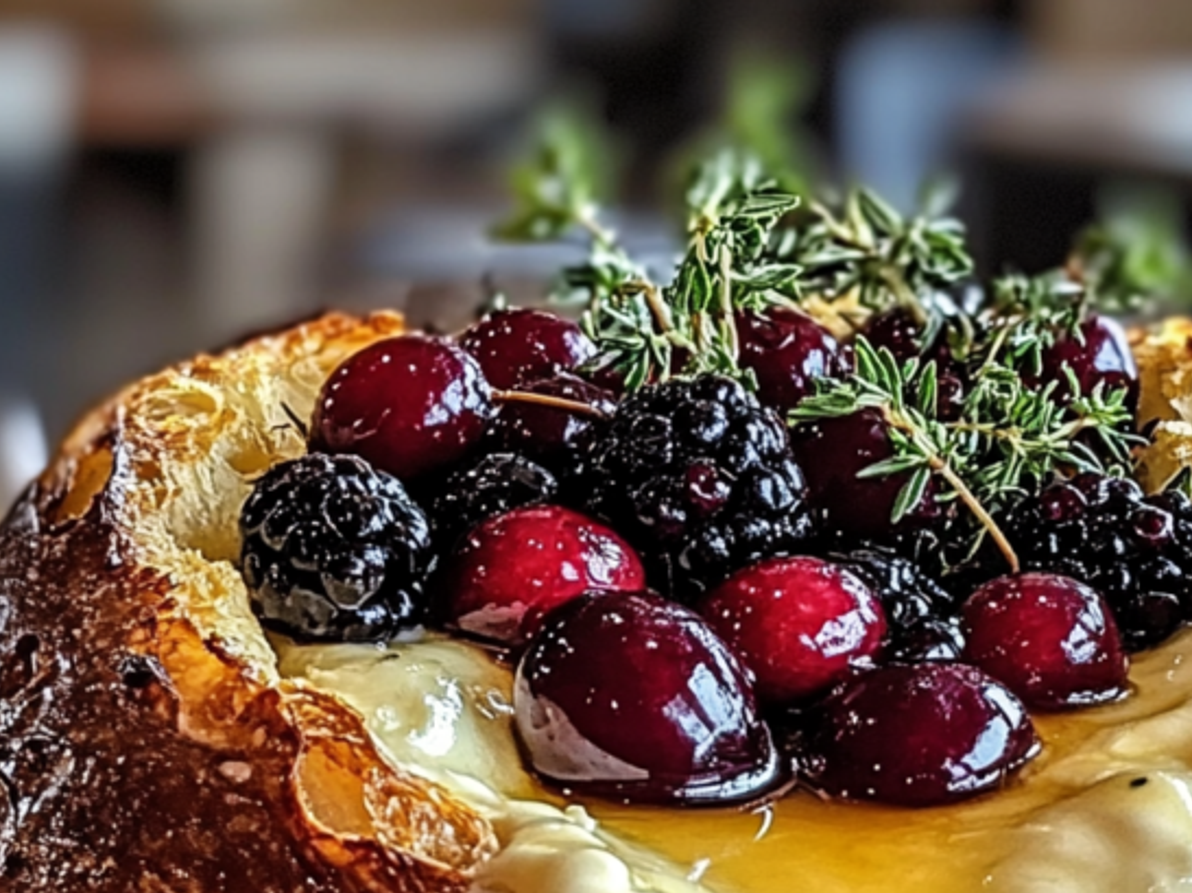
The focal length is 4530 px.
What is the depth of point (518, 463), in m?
0.384
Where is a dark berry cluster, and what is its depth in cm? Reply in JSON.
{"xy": [719, 562], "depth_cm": 37.7}
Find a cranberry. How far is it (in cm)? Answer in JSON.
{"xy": [642, 706], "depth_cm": 35.6}
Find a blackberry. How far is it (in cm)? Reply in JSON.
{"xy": [697, 481], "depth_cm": 37.4}
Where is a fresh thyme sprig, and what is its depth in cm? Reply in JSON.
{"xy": [981, 433], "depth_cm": 38.8}
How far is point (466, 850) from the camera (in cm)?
35.4
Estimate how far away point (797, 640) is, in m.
0.367
